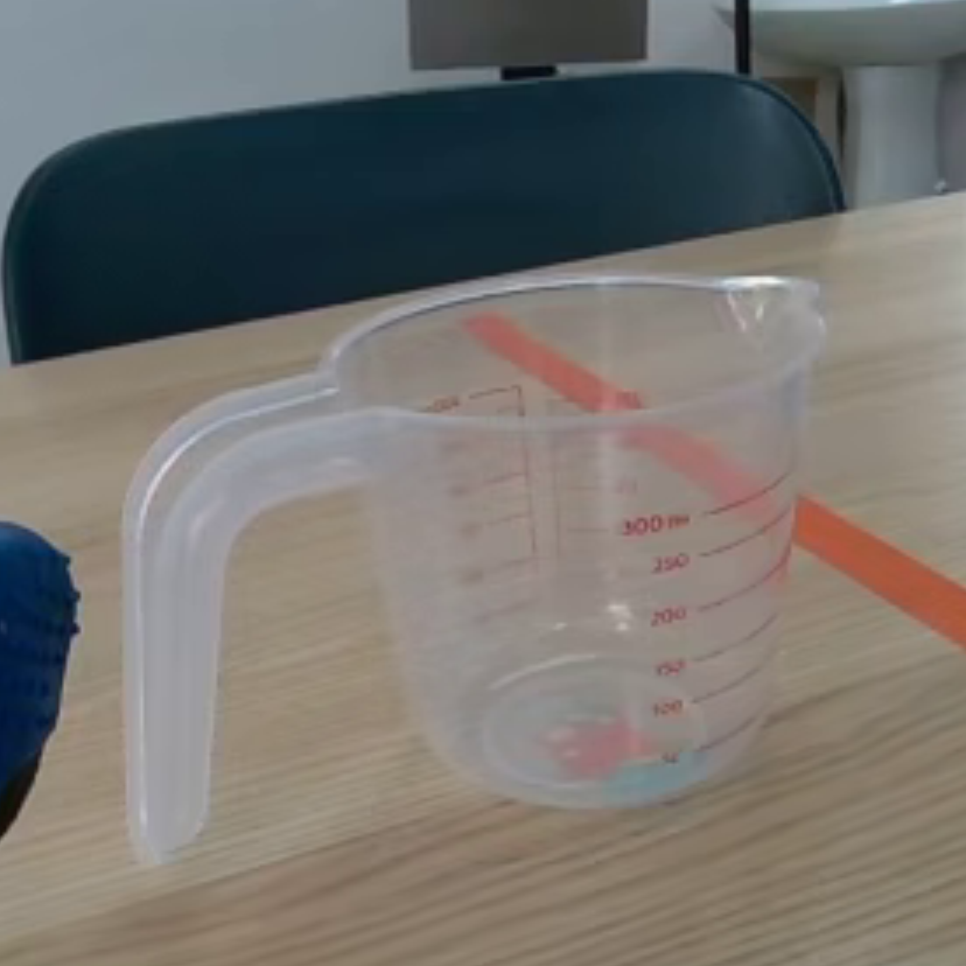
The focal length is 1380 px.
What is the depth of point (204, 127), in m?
0.703
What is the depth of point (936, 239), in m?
0.662
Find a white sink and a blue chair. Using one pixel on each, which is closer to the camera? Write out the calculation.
White sink: at (887, 1), depth ≈ 202.4 cm
Blue chair: at (418, 204), depth ≈ 72.3 cm
Depths: 72.3 < 202.4
Closer: blue chair
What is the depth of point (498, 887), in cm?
25.1
